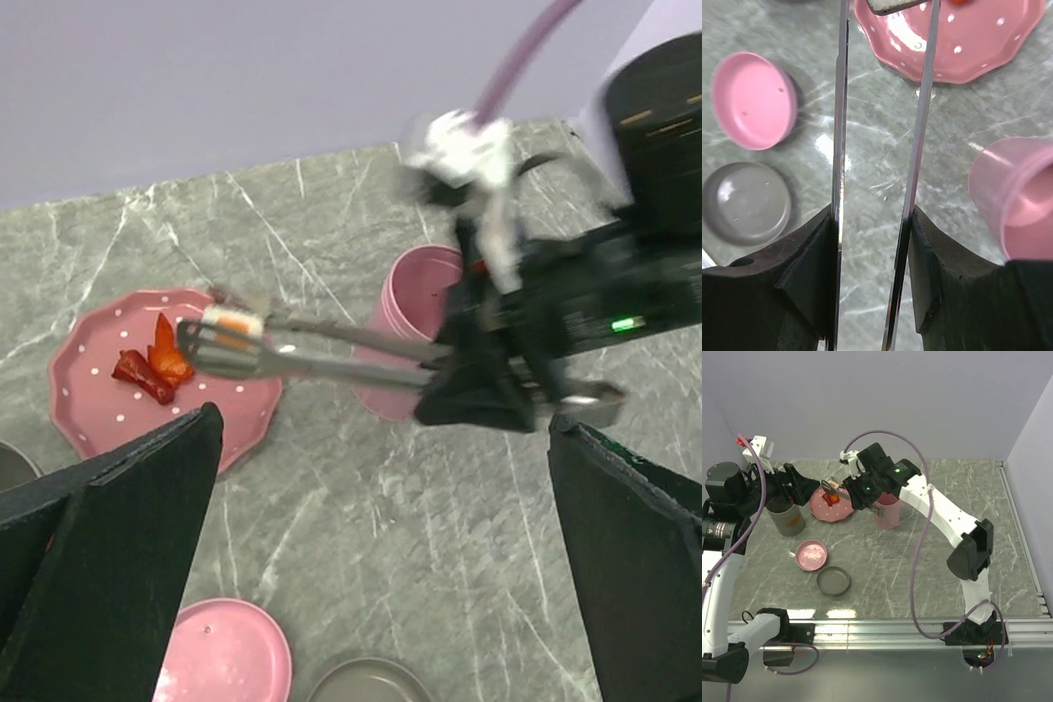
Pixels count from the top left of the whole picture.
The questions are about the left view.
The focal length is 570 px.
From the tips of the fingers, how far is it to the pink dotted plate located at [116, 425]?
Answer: From the end effector fingertips to the pink dotted plate located at [116, 425] it is 16.8 inches.
